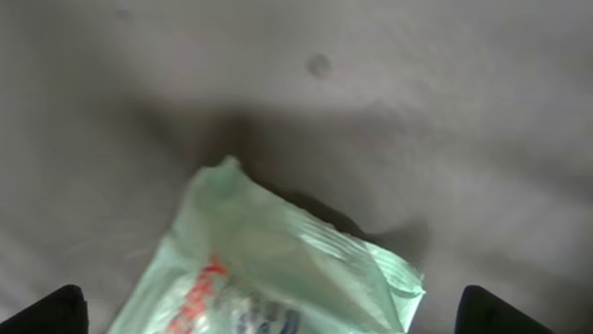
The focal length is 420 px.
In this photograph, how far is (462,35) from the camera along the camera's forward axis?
0.440 feet

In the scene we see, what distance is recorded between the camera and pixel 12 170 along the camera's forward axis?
0.452 feet

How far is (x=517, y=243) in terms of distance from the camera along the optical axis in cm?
14.9

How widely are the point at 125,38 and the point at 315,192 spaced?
0.262ft

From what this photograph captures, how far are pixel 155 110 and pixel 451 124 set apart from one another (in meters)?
0.097

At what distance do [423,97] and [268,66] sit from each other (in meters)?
0.051

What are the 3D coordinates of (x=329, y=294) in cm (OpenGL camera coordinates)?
(1.0, -4.0, -13.3)

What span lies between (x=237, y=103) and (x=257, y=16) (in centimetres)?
2.8

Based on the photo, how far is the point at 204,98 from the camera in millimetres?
135

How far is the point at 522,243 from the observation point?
0.149 meters

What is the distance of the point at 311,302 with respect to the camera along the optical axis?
0.132m

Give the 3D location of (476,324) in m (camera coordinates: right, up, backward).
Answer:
(0.037, -0.032, -0.089)

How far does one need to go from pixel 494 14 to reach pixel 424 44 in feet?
0.074

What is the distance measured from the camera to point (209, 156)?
0.139 meters

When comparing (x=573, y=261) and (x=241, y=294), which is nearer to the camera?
(x=241, y=294)

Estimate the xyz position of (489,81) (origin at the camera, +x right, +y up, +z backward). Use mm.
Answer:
(61, 27, -138)

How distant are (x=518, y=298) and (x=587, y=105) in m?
0.069

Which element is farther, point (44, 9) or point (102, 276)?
point (102, 276)

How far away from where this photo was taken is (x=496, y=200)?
0.146 metres

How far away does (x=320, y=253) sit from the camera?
134mm
